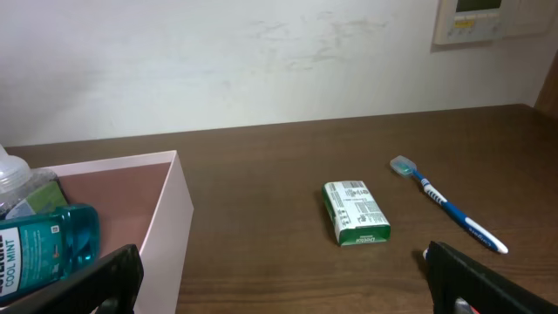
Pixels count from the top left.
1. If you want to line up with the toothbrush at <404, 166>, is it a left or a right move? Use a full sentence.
To line up with the toothbrush at <404, 166>, the gripper must shift right.
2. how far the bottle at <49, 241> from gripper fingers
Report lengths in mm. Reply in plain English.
Straight-line range from the fingertips to the bottle at <49, 241>: 279 millimeters.
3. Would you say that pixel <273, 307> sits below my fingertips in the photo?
Yes.
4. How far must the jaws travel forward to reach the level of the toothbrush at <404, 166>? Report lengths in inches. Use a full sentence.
Moving straight along its axis, the tool tip reaches the level of the toothbrush at <404, 166> after 12.1 inches.
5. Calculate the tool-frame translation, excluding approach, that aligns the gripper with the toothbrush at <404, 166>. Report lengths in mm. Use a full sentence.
It's 188 millimeters to the right and 117 millimeters down in the gripper's frame.
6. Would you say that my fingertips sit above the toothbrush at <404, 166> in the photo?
No.
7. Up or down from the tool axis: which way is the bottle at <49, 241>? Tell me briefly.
It's down in the gripper's frame.
